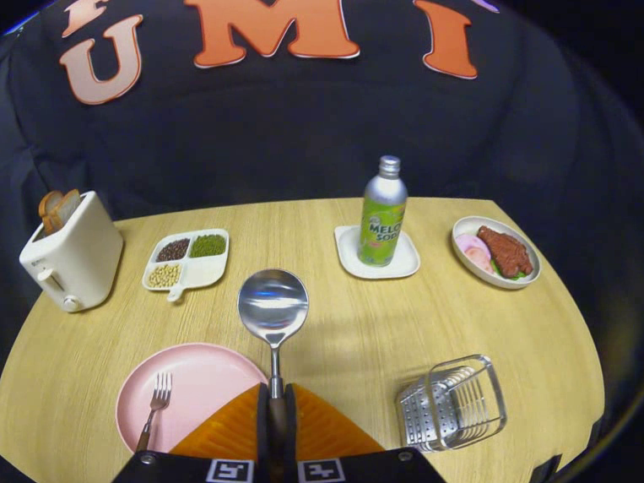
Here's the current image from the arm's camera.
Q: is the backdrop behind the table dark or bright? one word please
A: dark
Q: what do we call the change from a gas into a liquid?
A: condensation
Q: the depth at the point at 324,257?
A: 48.6 cm
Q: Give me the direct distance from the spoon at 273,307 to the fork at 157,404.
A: 26.5 cm
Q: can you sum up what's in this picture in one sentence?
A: a gripper with orange fingers holds a metal spoon over a light wooden table set with a pink plate and fork, a toaster with bread, a divided dish, a melon soda bottle, a bowl of food and a wire basket.
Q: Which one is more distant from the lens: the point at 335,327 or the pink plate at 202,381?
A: the point at 335,327
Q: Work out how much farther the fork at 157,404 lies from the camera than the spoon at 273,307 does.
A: 8.9 cm
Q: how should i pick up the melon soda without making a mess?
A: grip it gently around the middle and keep it upright as you lift it off the white dish.
